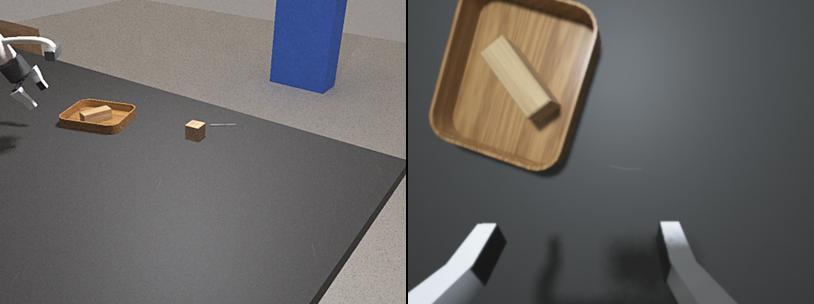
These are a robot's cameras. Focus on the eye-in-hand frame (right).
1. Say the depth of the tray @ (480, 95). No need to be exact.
20 centimetres
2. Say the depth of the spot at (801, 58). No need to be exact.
17 centimetres
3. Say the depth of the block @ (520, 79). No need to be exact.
17 centimetres
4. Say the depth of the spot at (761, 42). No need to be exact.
18 centimetres
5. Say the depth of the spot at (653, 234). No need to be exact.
20 centimetres
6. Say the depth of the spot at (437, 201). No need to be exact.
22 centimetres
